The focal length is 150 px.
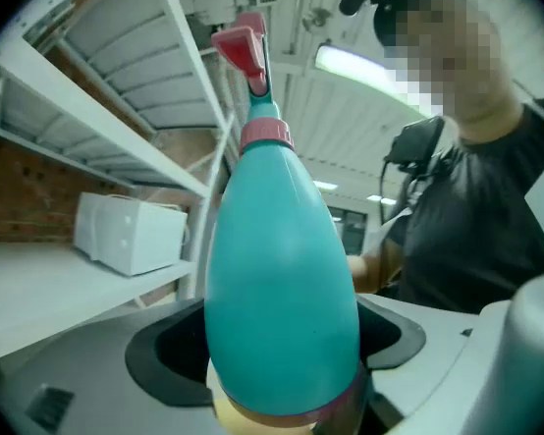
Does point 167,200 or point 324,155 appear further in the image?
point 324,155

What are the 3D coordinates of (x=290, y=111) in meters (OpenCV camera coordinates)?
(0.237, -1.478, 1.818)

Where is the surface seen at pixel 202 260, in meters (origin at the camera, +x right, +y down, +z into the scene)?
(-0.812, 0.500, 1.618)

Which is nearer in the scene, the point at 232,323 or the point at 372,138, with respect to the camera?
the point at 232,323

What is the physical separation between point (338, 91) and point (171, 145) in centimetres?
189.2

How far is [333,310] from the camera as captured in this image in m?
0.057

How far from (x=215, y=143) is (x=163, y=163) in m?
2.026

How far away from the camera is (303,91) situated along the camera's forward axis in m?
1.456

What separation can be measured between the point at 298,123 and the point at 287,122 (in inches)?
6.44

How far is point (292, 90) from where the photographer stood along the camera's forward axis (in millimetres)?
1476

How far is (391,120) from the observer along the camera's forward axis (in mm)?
1427

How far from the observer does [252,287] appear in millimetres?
60

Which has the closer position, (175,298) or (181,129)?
(181,129)

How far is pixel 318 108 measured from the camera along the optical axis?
1.660 meters

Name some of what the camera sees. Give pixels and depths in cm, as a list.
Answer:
- bottle (278,297): 5.7 cm

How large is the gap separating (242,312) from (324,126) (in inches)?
98.11

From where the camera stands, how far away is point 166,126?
85.6 centimetres

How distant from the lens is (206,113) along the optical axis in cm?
73.7
